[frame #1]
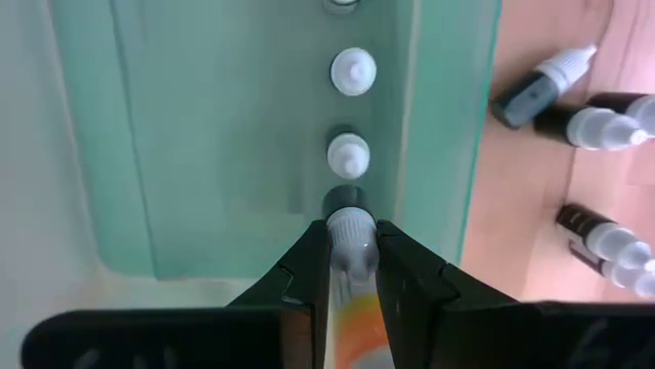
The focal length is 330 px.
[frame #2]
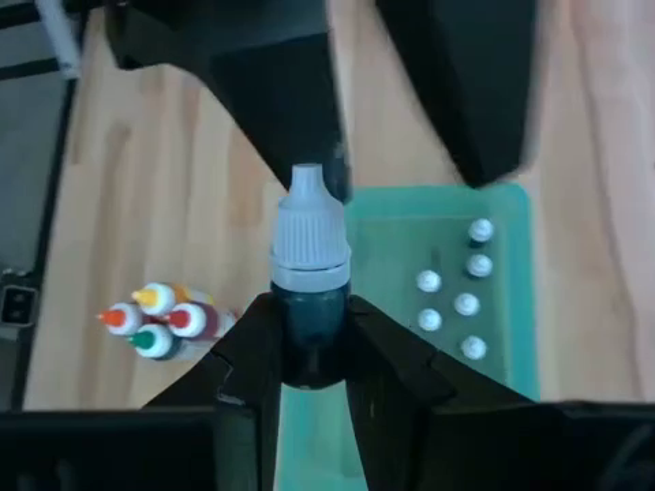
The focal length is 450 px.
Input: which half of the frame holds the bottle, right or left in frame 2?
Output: Left
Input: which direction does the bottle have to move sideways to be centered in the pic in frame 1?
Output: Left
